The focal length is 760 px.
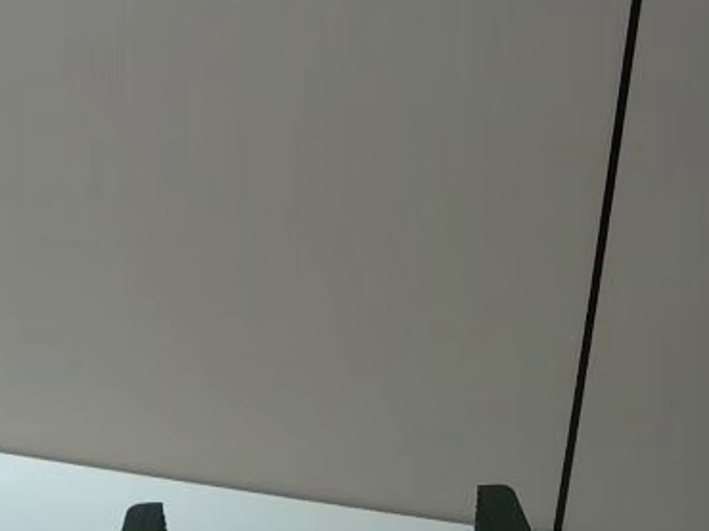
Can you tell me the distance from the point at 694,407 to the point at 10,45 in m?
0.383

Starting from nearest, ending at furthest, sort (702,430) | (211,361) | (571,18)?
(571,18) < (702,430) < (211,361)

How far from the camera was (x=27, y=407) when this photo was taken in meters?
0.444

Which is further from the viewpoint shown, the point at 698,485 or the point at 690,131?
the point at 698,485

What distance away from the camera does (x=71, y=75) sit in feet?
1.237

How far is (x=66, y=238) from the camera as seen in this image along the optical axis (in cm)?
40.5

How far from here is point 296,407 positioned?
1.338ft

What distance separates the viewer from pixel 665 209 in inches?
13.51

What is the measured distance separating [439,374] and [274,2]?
19.7 centimetres

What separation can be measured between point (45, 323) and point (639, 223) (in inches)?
12.58

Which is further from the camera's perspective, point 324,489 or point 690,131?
point 324,489

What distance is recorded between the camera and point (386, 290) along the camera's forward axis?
1.243 ft

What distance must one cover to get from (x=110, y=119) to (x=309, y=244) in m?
0.120

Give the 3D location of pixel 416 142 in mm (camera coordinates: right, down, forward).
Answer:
(28, -56, 355)

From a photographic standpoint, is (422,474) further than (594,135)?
Yes

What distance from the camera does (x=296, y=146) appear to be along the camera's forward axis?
0.366m

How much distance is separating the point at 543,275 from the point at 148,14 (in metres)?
0.226

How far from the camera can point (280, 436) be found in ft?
1.362

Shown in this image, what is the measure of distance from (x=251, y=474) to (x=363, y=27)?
0.249 metres

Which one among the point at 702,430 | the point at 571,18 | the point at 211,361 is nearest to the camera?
the point at 571,18

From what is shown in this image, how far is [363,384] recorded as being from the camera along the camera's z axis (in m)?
0.396

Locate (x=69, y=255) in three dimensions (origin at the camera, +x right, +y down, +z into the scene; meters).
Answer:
(-0.157, -0.005, 0.408)

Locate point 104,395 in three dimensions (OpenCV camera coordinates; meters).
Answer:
(-0.146, 0.076, 0.430)
